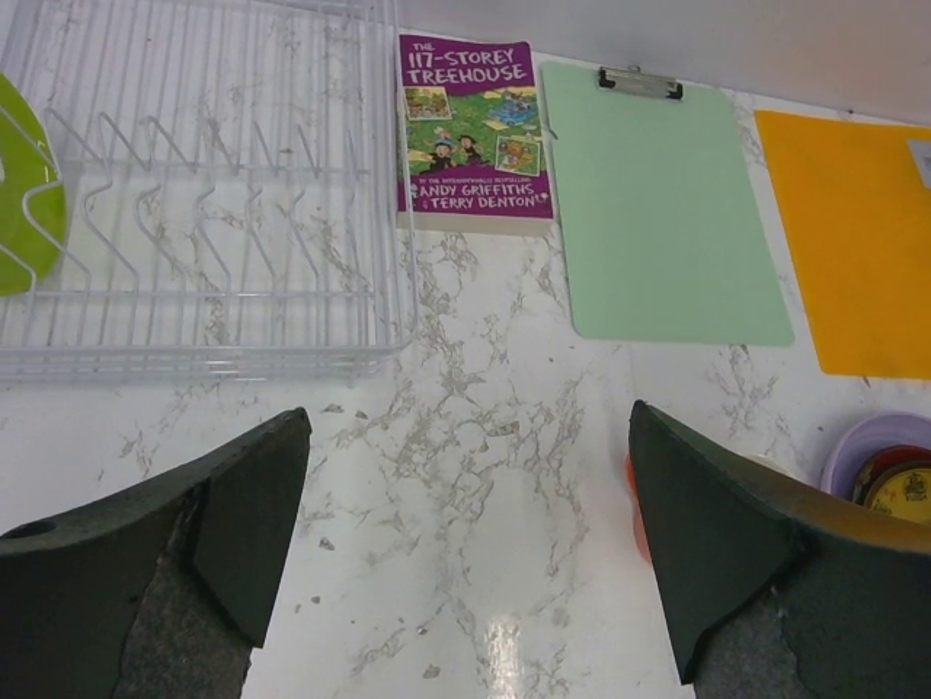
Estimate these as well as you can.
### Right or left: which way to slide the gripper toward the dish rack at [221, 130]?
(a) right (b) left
(b)

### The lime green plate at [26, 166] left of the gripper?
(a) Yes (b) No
(a)

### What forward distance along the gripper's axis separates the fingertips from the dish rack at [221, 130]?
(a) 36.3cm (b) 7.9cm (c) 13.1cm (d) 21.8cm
(a)

